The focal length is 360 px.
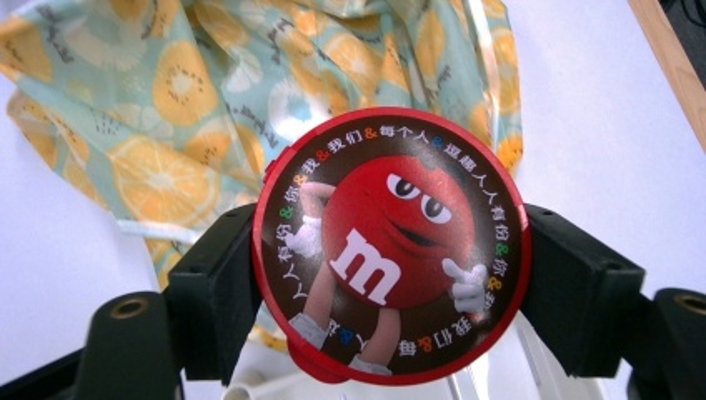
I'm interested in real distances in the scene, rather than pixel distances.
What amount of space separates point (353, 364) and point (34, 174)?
9.30 inches

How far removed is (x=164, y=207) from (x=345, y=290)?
0.127 meters

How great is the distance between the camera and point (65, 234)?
20.7 centimetres

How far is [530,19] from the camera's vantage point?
29.4 centimetres

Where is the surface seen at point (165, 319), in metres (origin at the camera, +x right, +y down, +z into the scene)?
(-0.031, 0.020, 0.061)

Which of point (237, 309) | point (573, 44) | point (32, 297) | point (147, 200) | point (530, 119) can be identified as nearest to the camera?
point (237, 309)

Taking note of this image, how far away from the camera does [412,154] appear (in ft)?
0.278

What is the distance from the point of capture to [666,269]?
0.259 metres

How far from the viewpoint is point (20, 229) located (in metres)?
0.204

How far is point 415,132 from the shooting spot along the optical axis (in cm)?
8.5

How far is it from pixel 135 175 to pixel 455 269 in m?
0.154

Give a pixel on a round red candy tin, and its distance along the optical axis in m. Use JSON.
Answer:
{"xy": [388, 245], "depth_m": 0.083}

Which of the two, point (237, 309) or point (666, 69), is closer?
point (237, 309)

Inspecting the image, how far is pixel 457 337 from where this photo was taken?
0.264 feet

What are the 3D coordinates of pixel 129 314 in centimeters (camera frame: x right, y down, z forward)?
(-3.9, 2.0, 6.2)

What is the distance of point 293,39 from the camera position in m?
0.228

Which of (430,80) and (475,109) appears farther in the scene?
(430,80)
